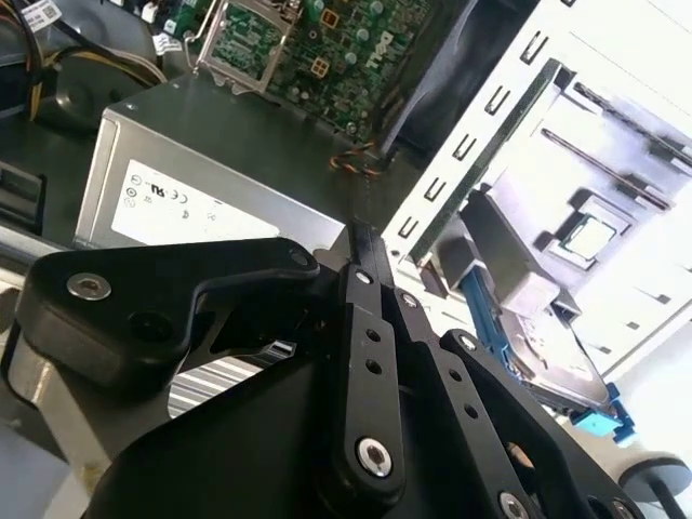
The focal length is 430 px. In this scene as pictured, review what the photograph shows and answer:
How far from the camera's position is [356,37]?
0.986ft

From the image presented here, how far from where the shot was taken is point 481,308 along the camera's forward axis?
1.090 ft

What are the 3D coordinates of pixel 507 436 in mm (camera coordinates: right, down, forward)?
(36, 40, 95)

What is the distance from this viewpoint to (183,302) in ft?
0.26

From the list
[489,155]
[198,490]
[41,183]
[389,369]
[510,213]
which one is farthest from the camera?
[510,213]

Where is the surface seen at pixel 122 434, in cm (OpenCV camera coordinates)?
(-3.3, 2.6, 6.2)

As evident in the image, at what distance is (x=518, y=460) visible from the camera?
0.285ft

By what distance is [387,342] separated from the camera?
0.09 m

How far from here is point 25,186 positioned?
0.21 m

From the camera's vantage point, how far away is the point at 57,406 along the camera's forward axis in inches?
2.59

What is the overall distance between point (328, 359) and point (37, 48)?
0.31 meters

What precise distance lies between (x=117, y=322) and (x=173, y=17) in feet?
0.98

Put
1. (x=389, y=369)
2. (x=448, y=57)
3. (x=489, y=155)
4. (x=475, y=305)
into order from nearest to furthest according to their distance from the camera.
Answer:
(x=389, y=369) < (x=448, y=57) < (x=489, y=155) < (x=475, y=305)

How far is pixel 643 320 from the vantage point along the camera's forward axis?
449 mm

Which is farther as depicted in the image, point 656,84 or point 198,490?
point 656,84

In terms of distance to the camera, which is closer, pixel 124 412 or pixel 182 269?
pixel 124 412

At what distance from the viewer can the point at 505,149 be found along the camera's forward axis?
27.6 centimetres

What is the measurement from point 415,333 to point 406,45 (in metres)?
0.26

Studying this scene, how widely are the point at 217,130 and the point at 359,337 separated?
185 mm

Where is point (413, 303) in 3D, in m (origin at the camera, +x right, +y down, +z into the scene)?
(0.020, 0.013, 0.125)

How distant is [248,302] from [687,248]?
1.517 ft

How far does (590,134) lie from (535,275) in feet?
0.54

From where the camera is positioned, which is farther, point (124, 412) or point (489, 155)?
point (489, 155)
